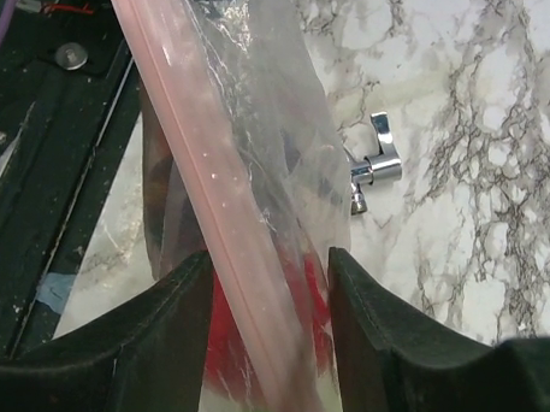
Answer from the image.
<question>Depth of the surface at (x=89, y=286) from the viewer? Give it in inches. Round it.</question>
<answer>16 in from the camera.</answer>
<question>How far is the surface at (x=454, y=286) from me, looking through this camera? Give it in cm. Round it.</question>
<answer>Roughly 44 cm from the viewpoint.</answer>
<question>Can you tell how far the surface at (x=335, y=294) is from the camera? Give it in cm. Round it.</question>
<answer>I'd estimate 12 cm.</answer>
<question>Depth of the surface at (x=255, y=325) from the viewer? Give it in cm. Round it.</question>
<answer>The surface at (x=255, y=325) sits about 13 cm away.</answer>
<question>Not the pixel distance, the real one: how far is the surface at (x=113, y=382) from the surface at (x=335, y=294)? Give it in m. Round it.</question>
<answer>Looks like 0.06 m.</answer>
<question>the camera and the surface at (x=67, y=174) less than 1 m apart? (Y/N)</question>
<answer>Y</answer>
